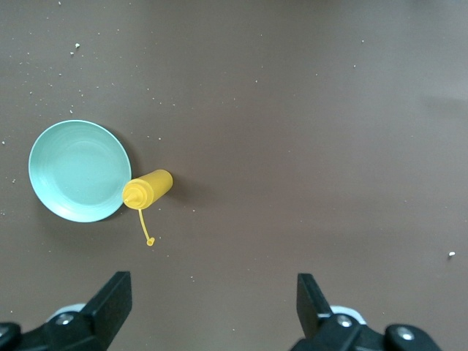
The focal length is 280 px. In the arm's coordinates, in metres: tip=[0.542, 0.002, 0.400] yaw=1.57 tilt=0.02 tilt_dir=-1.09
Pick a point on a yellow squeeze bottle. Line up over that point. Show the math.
Yellow squeeze bottle: pixel (145, 189)
Spot straight below the gripper: (232, 181)
Error right in the image ≈ -0.127 m
Error up in the image ≈ 0.009 m (measured in the arm's xy plane; from this camera angle, the point appears below the landing spot)
Image right, in the arm's axes = (cos(yaw), sin(yaw)) = (cos(1.57), sin(1.57)) = (0.001, 1.000)
Image up, in the arm's axes = (-sin(yaw), cos(yaw)) = (-1.000, 0.001)
Move = error right × image right + error up × image up = -0.127 × (0.001, 1.000) + 0.009 × (-1.000, 0.001) = (-0.009, -0.127) m
New position = tip + move = (0.542, 0.002) + (-0.009, -0.127) = (0.533, -0.125) m
Distance to move = √((-0.009)² + (-0.127)²) = 0.127 m
Lined up already (within 0.02 m)? 0.127 ≥ 0.02, so no
